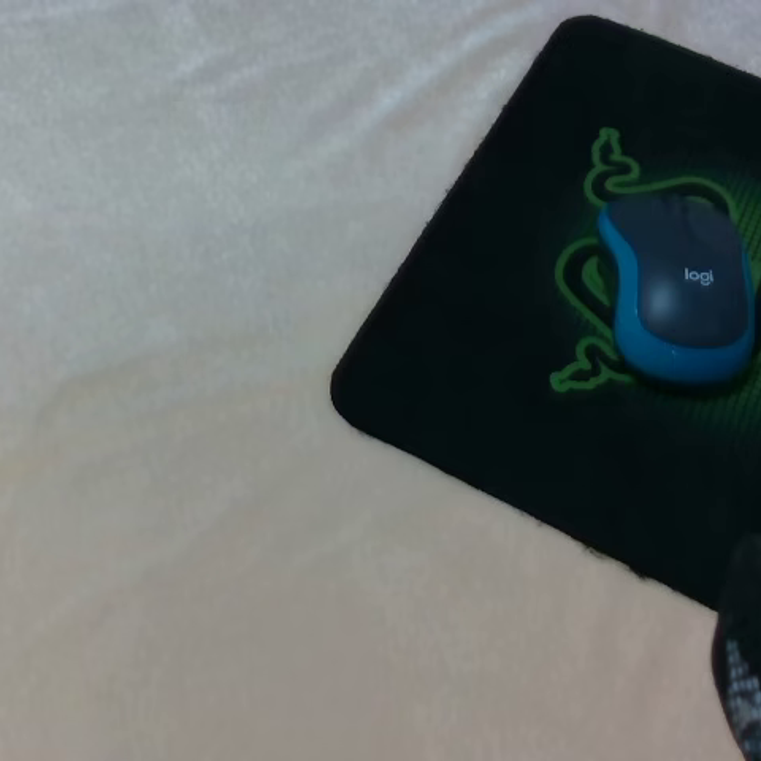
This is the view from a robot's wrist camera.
does the gripper need to shift right to line up with the mouse at pixel column 676, row 270
Answer: yes
Would the gripper still be short of the mouse at pixel column 676, row 270 after advancing 20 centimetres in the direction it points?
Answer: yes
